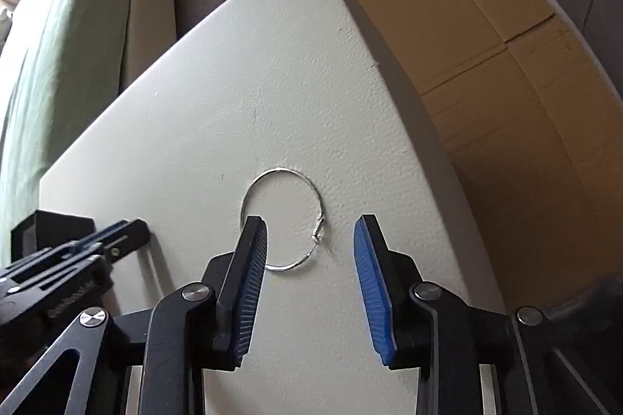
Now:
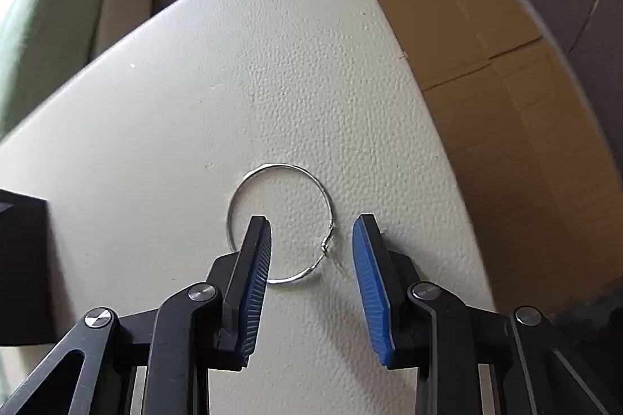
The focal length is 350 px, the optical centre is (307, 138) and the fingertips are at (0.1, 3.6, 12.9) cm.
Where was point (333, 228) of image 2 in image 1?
[322, 220]
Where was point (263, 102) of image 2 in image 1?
[262, 118]
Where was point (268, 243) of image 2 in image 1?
[263, 243]
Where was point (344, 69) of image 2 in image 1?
[327, 81]
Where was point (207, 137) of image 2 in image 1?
[220, 152]
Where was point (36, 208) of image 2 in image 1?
[83, 225]
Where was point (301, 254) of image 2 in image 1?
[299, 244]
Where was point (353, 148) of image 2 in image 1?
[336, 150]
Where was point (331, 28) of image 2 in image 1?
[315, 47]
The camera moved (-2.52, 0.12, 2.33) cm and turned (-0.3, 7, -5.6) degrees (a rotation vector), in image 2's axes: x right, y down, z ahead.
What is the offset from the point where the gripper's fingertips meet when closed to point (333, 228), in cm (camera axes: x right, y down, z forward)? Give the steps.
In image 1: (322, 220)
Lens distortion: small
With the camera's turn undone = (322, 220) rotated by (0.3, -7, 5.6) degrees = (271, 217)
Shift in x = 271 - 333 = -62 px
Pixels from centre = 271 - 307 = -36 px
Depth = (focal length * move right - pixels from centre * move ahead) / shift = (350 * (-2.52) - (-36) * 2.33) / (-62) = (-882 - (-83.88)) / (-62) = -798.12 / (-62) = 12.9 cm
Right of the camera = (x - centre x) * depth / focal length = (333 - 307) * 12.9 / 350 = 1.0 cm
Down from the camera = (y - centre y) * depth / focal length = (228 - 138) * 12.9 / 350 = 3.3 cm
Offset = (right, down, depth) - fingertips = (1.0, 3.3, 12.9) - (0.1, 3.6, 12.9) = (0.9, -0.3, 0.0) cm
Between the fingers? yes
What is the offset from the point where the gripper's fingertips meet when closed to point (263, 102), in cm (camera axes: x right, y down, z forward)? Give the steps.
In image 1: (262, 118)
Lens distortion: small
With the camera's turn undone = (262, 118) rotated by (0.3, -7, 5.6) degrees = (220, 109)
Shift in x = 220 - 263 = -43 px
Pixels from centre = 220 - 307 = -87 px
Depth = (focal length * move right - pixels from centre * move ahead) / shift = (350 * (-2.52) - (-87) * 2.33) / (-43) = (-882 - (-202.71)) / (-43) = -679.29 / (-43) = 15.8 cm
Right of the camera = (x - centre x) * depth / focal length = (263 - 307) * 15.8 / 350 = -2.0 cm
Down from the camera = (y - centre y) * depth / focal length = (102 - 138) * 15.8 / 350 = -1.6 cm
Offset = (right, down, depth) - fingertips = (-2.0, -1.6, 15.8) - (0.1, 3.6, 12.9) = (-2.1, -5.2, 2.9) cm
Between the fingers? no
